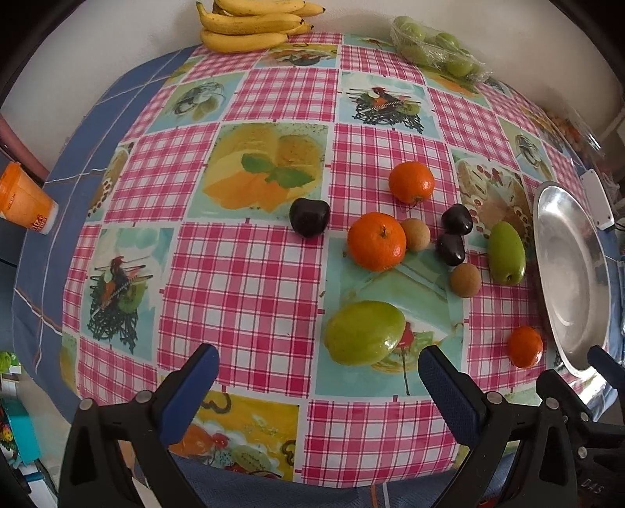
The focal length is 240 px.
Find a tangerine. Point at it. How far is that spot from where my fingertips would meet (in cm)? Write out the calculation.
Where the fingertips would meet: at (316, 337), depth ≈ 13.1 cm
Tangerine: at (376, 238), depth ≈ 14.2 cm
Ahead = object depth - fingertip depth = 14.2 - 13.1 = 1.1 cm
Right of the fingertips ≈ 3.7 cm
Down from the fingertips ≈ -5.7 cm
Straight-line distance = √(ahead² + right² + down²) = √(1.1² + 3.7² + (-5.7)²) = 6.9 cm
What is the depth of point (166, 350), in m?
0.152
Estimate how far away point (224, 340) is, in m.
0.156
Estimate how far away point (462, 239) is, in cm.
16.2
